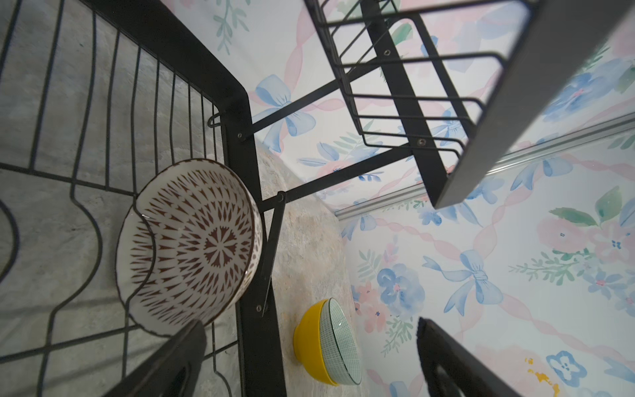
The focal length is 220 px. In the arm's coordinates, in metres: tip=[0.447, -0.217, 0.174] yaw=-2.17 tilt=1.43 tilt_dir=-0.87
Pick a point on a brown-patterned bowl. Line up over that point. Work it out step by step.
Brown-patterned bowl: pixel (197, 207)
Going straight down, the gripper lands at: (109, 366)
Offset right in the picture ≈ -0.020 m, ignoring height (the point only appears right of the landing spot because of the viewpoint)
Offset up in the picture ≈ 0.092 m
Picture right, in the arm's axes = (cos(yaw), sin(yaw)) = (cos(-2.17), sin(-2.17)) = (-0.564, -0.826)
Picture up, in the arm's axes = (-sin(yaw), cos(yaw)) = (0.826, -0.564)
Move = offset right × picture right + offset up × picture up = -0.020 × (-0.564, -0.826) + 0.092 × (0.826, -0.564) = (0.087, -0.035) m
Goal = tip + move = (0.447, -0.217) + (0.087, -0.035) = (0.534, -0.252) m
Distance to move = √(0.087² + (-0.035)²) = 0.094 m
Already lined up (within 0.02 m)? 0.094 ≥ 0.02, so no
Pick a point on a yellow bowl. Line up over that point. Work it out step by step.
Yellow bowl: pixel (307, 348)
Going straight down, the gripper lands at: (109, 366)
Offset right in the picture ≈ 0.217 m
Offset up in the picture ≈ 0.054 m
Picture right, in the arm's axes = (cos(yaw), sin(yaw)) = (cos(-2.17), sin(-2.17)) = (-0.564, -0.826)
Picture up, in the arm's axes = (-sin(yaw), cos(yaw)) = (0.826, -0.564)
Move = offset right × picture right + offset up × picture up = 0.217 × (-0.564, -0.826) + 0.054 × (0.826, -0.564) = (-0.078, -0.210) m
Goal = tip + move = (0.447, -0.217) + (-0.078, -0.210) = (0.369, -0.427) m
Distance to move = √((-0.078)² + (-0.210)²) = 0.224 m
Already lined up (within 0.02 m)? 0.224 ≥ 0.02, so no
